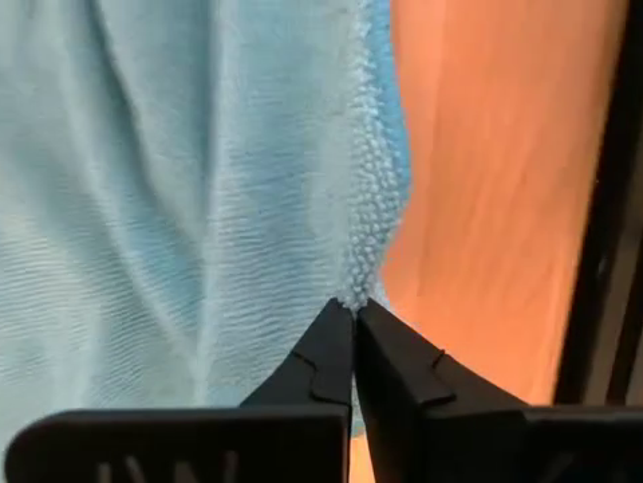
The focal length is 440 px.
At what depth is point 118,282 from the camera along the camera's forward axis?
0.140 metres

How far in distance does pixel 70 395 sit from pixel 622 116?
19.7cm

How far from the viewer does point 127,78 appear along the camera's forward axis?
12.6 cm

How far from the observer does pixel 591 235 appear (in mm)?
132

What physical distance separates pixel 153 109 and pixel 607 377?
163 mm

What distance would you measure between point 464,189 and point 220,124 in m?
0.074

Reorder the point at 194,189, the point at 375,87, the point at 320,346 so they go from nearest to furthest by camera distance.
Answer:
the point at 320,346 < the point at 375,87 < the point at 194,189

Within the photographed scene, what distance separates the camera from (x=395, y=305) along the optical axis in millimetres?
139

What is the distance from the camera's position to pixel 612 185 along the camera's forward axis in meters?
0.128

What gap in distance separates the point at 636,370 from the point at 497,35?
110mm

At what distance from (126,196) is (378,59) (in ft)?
0.279

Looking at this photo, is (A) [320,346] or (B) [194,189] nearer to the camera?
(A) [320,346]

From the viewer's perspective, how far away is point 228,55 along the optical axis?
0.119 m

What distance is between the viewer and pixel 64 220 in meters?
0.139

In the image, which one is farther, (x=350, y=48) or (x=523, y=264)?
(x=523, y=264)

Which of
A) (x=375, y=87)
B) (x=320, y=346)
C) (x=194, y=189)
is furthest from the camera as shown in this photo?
(x=194, y=189)

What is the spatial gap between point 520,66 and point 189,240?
0.110 meters

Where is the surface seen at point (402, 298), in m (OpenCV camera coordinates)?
(0.026, 0.018, 0.139)

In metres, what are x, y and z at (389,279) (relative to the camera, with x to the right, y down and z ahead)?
(0.021, 0.012, 0.138)

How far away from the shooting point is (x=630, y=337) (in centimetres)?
13.6

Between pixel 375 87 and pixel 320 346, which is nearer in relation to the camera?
pixel 320 346

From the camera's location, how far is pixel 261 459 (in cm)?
3.5

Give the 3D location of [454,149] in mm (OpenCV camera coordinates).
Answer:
(39, -27, 128)
